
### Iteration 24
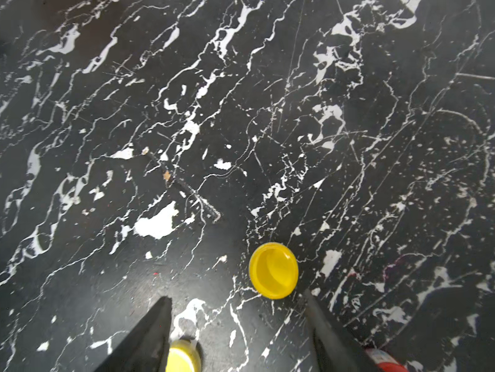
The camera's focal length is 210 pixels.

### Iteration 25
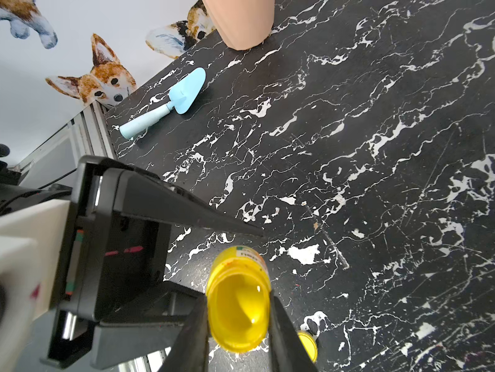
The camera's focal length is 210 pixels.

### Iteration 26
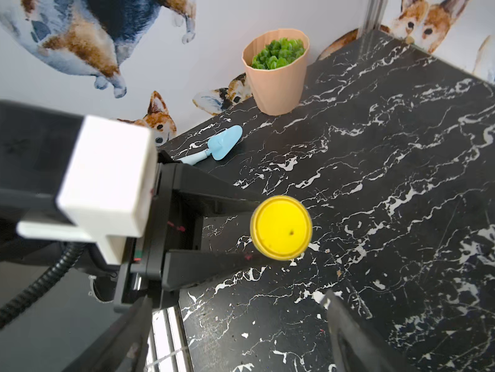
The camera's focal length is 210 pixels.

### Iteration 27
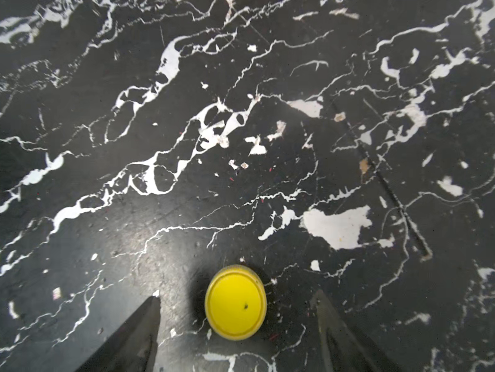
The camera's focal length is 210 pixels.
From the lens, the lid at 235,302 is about 10.9 cm away.
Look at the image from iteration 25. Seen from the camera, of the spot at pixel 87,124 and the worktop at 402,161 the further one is the spot at pixel 87,124.
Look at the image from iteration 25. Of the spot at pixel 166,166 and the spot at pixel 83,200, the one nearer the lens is the spot at pixel 83,200.
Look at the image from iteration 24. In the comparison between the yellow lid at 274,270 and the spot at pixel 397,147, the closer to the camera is the yellow lid at 274,270.
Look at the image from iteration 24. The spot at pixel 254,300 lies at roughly 15.6 cm from the camera.
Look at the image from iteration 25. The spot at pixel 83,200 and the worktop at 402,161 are 34.8 cm apart.
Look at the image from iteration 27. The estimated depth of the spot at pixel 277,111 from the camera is 13.6 cm.
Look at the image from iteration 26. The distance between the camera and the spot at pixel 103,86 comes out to 44.5 cm.
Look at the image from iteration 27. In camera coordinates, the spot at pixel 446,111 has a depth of 13.7 cm.
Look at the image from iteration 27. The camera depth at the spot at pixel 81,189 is 12.7 cm.
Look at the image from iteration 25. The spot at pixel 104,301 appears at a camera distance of 10.2 cm.
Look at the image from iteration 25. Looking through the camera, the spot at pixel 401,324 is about 24.1 cm away.
